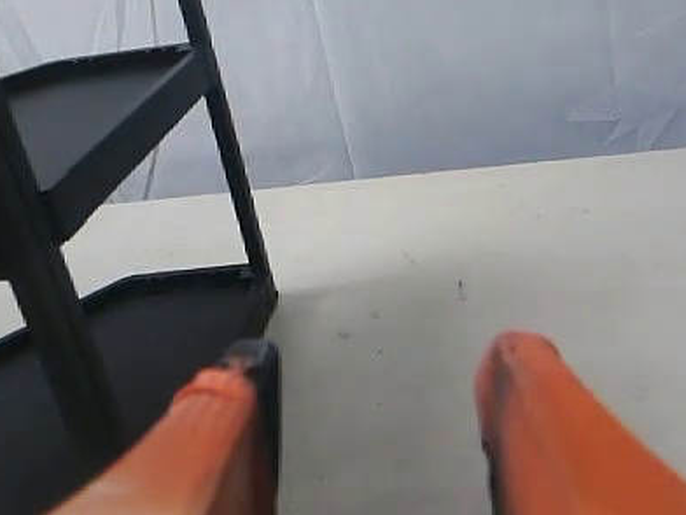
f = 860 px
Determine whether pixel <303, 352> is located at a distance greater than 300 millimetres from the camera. yes
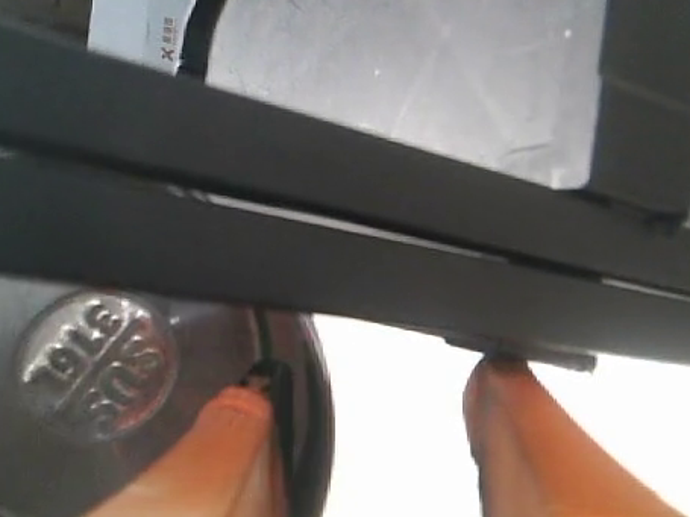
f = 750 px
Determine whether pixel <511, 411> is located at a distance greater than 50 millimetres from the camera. yes
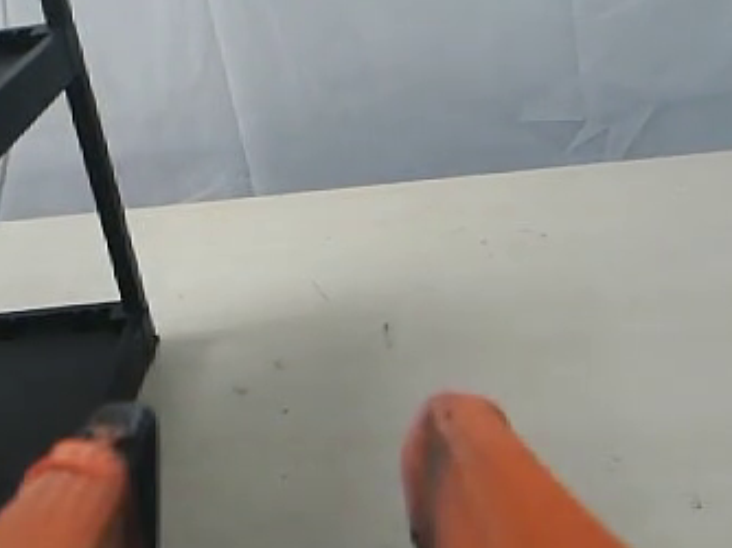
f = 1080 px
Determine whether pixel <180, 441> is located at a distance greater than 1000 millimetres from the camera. no
